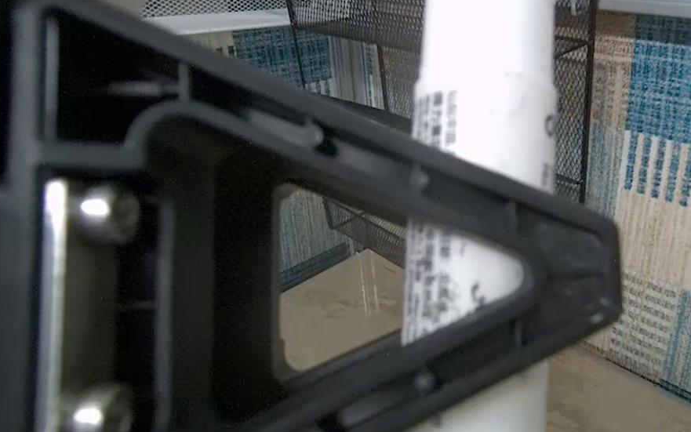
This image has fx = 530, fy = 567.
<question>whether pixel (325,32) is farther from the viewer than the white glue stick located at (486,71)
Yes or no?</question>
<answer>Yes</answer>
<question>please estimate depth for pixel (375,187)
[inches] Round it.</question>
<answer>The depth is 3 inches.</answer>
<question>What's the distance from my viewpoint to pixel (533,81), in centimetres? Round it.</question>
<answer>Somewhere near 8 centimetres.</answer>
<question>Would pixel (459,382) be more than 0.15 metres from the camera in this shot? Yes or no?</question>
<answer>No</answer>
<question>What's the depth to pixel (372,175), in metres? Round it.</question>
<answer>0.08 metres.</answer>
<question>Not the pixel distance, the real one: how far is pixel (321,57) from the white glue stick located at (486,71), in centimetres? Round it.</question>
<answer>Just about 72 centimetres.</answer>
